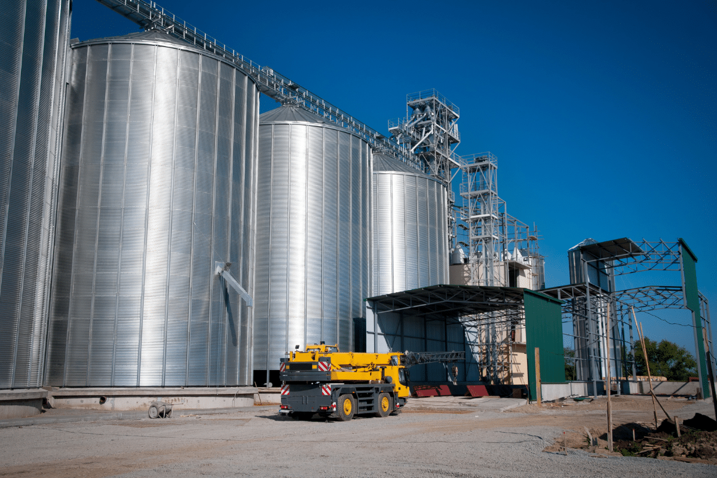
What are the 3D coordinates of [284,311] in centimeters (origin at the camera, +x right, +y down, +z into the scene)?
(-462, 455, 3762)

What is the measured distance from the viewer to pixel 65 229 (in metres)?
29.2

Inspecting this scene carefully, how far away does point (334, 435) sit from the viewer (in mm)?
17812

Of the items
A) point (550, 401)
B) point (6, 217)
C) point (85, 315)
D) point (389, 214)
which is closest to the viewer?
point (6, 217)

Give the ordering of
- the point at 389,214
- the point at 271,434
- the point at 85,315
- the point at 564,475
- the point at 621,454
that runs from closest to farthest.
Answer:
the point at 564,475
the point at 621,454
the point at 271,434
the point at 85,315
the point at 389,214

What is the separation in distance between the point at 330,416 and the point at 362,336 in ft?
58.7

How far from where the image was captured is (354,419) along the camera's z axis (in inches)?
953

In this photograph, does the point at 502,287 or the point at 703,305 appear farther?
the point at 703,305

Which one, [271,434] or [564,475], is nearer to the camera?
[564,475]

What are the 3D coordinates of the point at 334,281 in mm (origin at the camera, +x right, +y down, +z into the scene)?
(-1610, 2843, 39969)

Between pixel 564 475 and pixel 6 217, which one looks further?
pixel 6 217

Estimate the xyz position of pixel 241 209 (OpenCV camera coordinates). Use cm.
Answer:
(-656, -166, 3375)

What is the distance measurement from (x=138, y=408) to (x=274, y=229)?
14.9 m

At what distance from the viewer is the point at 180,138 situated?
30.7m

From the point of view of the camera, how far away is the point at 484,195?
65500mm

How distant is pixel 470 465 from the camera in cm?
1227

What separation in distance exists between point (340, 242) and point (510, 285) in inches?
1282

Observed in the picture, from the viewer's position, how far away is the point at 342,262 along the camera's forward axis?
134ft

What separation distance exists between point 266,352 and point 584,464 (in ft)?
88.8

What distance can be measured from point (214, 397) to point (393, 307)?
54.5ft

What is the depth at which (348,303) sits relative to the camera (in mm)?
40812

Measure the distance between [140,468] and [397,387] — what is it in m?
16.5

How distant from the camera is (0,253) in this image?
2291cm
